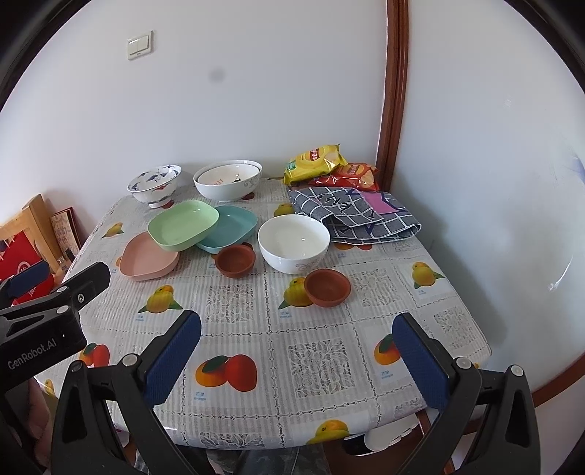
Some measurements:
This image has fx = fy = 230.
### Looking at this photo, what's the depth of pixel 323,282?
0.358 m

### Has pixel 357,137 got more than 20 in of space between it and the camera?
Yes

